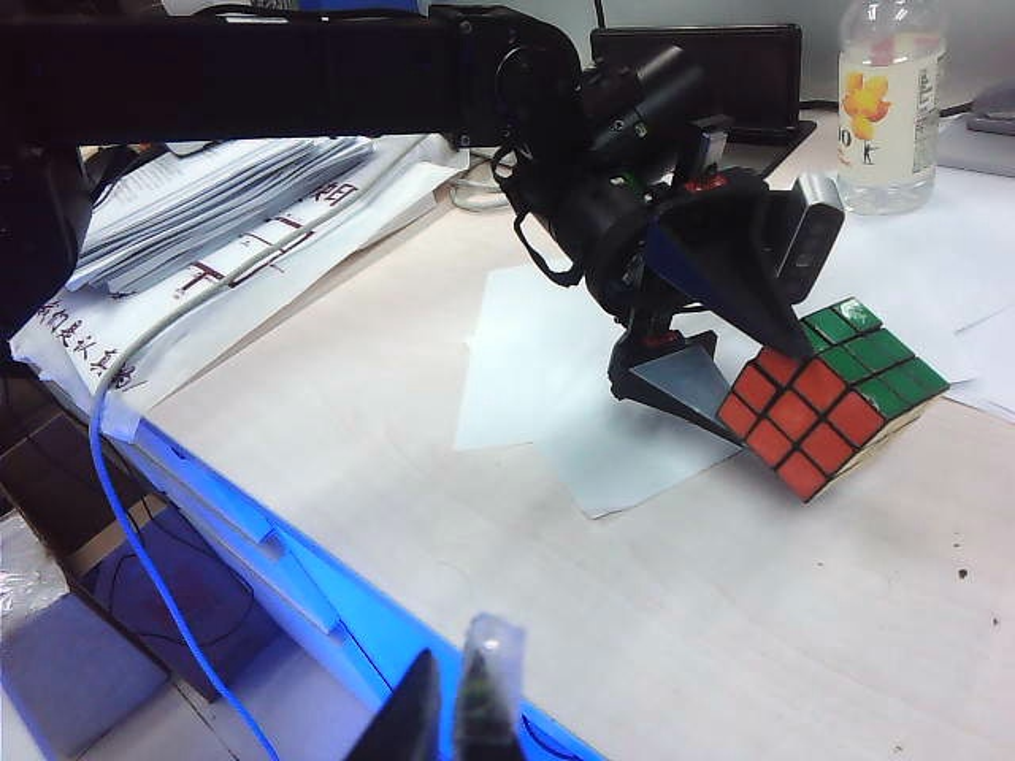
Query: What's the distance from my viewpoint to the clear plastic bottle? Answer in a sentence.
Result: The camera sees the clear plastic bottle at a depth of 46.6 centimetres.
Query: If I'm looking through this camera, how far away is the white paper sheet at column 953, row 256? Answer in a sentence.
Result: The estimated depth of the white paper sheet at column 953, row 256 from the camera is 47.4 centimetres.
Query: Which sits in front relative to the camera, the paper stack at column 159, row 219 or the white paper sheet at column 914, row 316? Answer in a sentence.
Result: Of the paper stack at column 159, row 219 and the white paper sheet at column 914, row 316, the camera is closer to the white paper sheet.
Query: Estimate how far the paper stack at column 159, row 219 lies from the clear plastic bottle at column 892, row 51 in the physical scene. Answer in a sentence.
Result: From the clear plastic bottle at column 892, row 51 to the paper stack at column 159, row 219 it is 63.4 centimetres.
